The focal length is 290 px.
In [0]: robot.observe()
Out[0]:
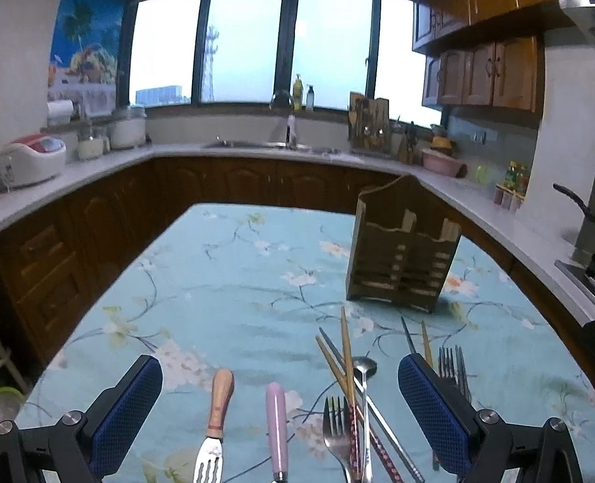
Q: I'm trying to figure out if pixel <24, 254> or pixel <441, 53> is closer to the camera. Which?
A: pixel <24, 254>
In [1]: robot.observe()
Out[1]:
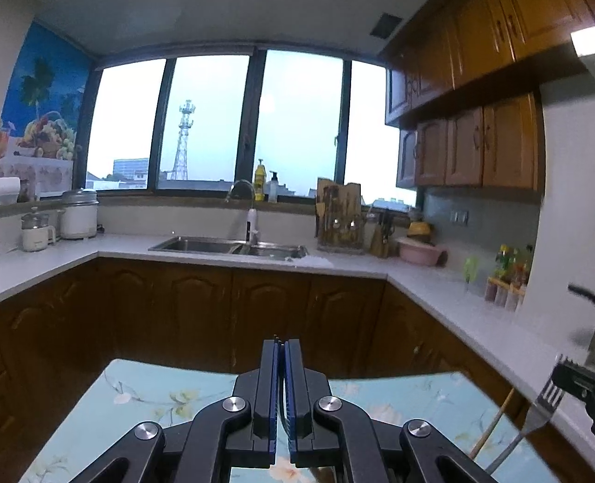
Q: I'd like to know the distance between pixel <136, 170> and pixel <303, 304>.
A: approx. 1.45 m
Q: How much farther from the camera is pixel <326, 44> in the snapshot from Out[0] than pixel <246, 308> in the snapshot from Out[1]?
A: 0.59 m
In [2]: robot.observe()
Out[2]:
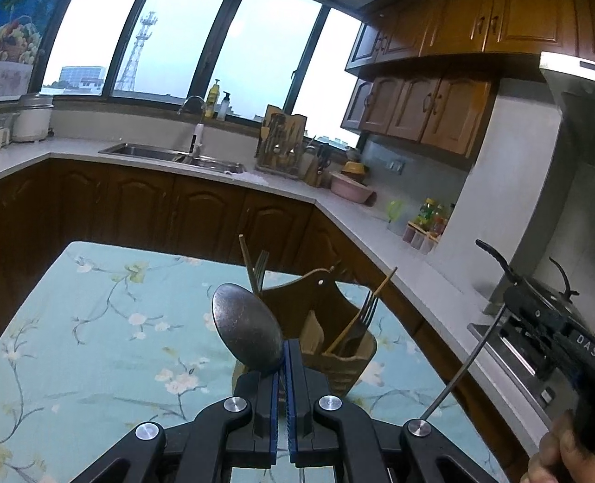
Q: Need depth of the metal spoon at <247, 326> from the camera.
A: approx. 0.10 m
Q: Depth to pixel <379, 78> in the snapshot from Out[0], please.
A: approx. 1.79 m
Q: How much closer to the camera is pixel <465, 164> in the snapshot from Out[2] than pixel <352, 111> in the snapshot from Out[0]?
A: 0.62 m
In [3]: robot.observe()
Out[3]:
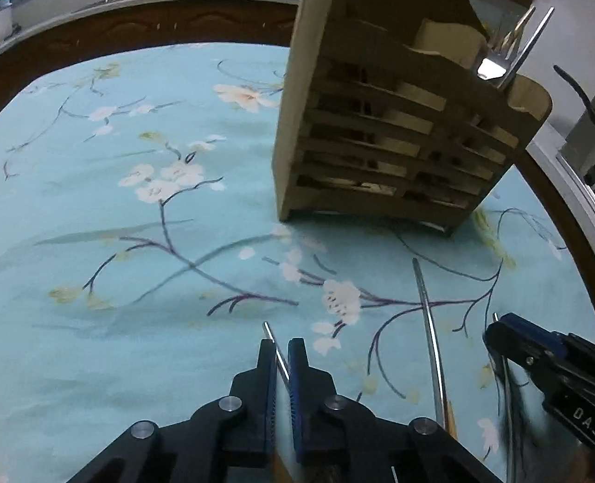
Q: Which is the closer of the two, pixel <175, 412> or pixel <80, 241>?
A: pixel <175, 412>
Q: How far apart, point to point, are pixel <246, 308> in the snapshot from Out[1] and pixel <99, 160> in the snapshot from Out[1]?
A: approx. 1.53 m
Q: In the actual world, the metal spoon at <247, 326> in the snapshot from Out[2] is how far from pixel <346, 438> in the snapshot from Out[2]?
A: approx. 0.05 m
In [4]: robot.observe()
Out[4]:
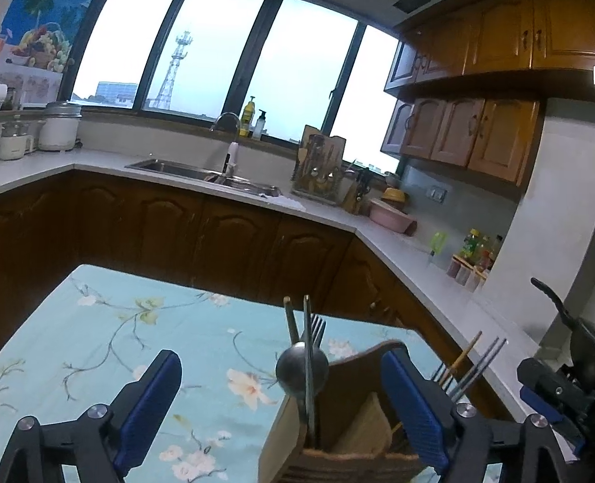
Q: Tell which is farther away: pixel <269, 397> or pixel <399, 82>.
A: pixel <399, 82>
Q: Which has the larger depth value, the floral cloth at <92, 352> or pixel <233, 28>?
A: pixel <233, 28>
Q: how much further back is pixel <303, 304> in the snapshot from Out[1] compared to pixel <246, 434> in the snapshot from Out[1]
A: approx. 1.11 m
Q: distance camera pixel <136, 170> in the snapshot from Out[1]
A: approx. 1.74 m
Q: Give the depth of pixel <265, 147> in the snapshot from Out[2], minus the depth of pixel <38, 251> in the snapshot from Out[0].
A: 1.18 m
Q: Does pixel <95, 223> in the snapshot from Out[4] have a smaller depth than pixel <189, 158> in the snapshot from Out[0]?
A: yes
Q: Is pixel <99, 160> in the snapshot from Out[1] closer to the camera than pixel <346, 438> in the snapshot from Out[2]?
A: no
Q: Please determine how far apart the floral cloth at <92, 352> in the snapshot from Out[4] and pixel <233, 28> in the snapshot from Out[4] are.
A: approx. 2.06 m
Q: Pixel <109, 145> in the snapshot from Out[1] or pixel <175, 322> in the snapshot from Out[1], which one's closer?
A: pixel <175, 322> in the snapshot from Out[1]
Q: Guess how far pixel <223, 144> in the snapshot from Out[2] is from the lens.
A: approx. 1.82 m
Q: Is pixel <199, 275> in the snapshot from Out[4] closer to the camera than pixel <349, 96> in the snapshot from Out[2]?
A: yes
